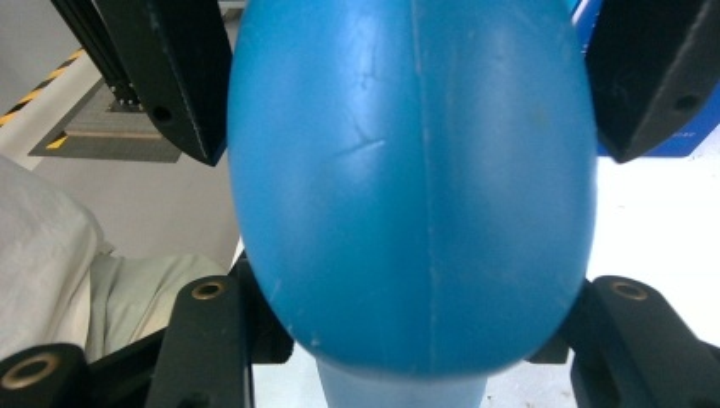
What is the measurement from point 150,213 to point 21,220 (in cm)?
90.0

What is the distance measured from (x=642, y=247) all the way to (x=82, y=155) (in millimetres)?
1662

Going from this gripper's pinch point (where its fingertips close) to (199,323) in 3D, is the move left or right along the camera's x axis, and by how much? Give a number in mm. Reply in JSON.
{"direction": "left", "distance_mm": 37}

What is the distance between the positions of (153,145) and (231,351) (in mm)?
1526

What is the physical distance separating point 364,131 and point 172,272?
0.439 meters

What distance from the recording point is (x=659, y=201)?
0.295 m

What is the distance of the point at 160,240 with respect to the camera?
3.590ft

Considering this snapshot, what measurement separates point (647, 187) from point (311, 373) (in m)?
0.304

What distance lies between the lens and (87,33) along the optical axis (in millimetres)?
1260

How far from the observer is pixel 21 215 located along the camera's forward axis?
33.6 cm

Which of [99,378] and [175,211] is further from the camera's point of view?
[175,211]

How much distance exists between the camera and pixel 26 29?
68.73 inches

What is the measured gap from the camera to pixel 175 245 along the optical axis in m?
1.079

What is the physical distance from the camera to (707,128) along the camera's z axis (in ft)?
0.977

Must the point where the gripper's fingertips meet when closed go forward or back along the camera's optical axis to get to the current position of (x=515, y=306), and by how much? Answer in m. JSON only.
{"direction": "back", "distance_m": 0.051}

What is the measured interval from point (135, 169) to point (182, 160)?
0.166 meters

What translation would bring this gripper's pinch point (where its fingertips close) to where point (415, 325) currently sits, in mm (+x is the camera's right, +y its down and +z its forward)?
(0, 13, -54)

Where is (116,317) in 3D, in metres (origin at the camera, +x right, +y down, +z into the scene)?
(-0.246, 0.115, 0.372)

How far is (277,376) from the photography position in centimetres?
23.2

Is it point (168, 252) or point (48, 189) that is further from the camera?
point (168, 252)

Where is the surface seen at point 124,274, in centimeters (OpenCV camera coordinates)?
(-26.0, 7.9, 40.7)

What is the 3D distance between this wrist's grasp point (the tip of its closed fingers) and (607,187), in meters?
0.279

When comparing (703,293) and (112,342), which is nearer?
(703,293)

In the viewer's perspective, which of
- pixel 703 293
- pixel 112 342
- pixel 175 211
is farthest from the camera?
pixel 175 211

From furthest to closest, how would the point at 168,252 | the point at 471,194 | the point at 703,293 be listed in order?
the point at 168,252 → the point at 703,293 → the point at 471,194

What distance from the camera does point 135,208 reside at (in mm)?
1180

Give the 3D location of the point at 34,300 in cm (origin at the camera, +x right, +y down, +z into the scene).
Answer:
(-28.5, 8.5, 32.3)
